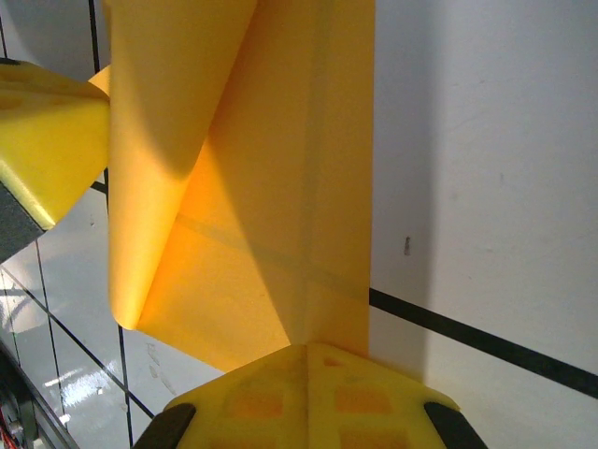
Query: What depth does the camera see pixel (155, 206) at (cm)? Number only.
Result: 9.6
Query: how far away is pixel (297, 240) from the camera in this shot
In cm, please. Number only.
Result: 9.0
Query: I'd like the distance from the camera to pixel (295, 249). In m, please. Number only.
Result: 0.091
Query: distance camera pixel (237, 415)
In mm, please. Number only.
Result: 61
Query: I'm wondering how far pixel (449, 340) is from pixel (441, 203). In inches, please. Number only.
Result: 1.1
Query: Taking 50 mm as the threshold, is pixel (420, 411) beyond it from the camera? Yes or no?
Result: Yes
